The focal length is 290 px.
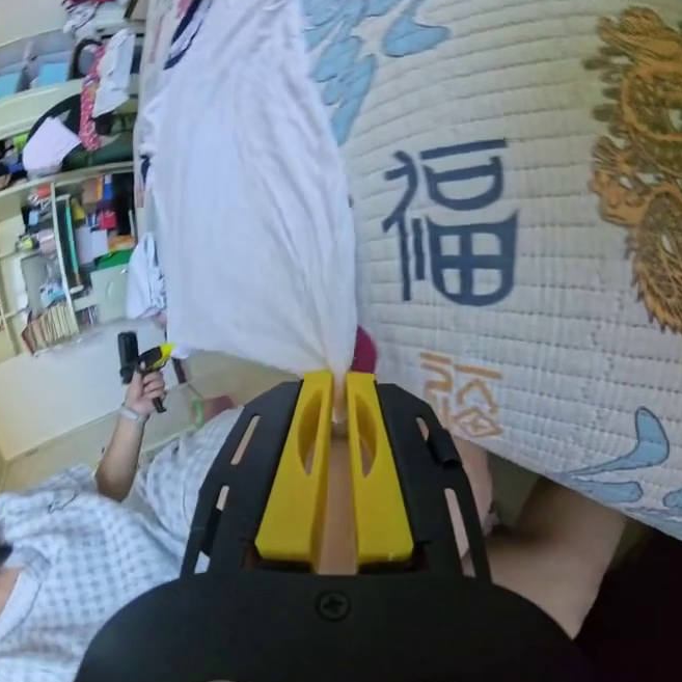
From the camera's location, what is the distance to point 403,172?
0.16 meters

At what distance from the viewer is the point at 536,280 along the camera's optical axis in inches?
4.94

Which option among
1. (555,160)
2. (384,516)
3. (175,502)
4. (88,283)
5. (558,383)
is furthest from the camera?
(88,283)

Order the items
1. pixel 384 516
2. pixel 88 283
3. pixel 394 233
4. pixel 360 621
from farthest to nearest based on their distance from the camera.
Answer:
1. pixel 88 283
2. pixel 394 233
3. pixel 384 516
4. pixel 360 621

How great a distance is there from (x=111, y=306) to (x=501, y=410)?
275.2 cm

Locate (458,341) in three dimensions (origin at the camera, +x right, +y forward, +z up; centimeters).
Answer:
(7.0, 16.6, 0.1)

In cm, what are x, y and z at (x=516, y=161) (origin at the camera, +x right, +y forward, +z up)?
(8.5, 11.5, 9.1)

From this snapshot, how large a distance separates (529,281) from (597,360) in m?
0.05

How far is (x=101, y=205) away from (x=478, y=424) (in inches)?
115.27

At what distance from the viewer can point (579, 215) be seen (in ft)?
0.33

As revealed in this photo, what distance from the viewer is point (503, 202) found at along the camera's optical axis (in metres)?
0.13

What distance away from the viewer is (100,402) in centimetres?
238.4

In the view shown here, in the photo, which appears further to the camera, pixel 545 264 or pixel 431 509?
pixel 545 264

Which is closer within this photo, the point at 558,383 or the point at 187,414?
the point at 558,383

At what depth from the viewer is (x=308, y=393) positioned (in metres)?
0.10

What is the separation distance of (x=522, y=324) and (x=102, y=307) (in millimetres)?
2762

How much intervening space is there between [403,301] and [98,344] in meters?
3.23

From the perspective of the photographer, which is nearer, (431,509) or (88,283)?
(431,509)

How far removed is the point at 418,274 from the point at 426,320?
2.9 centimetres

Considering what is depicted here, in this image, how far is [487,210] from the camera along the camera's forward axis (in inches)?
5.28

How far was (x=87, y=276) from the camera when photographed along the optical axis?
1.92 m

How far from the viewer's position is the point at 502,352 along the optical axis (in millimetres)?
147

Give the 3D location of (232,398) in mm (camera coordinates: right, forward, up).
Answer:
(-844, 2120, -423)
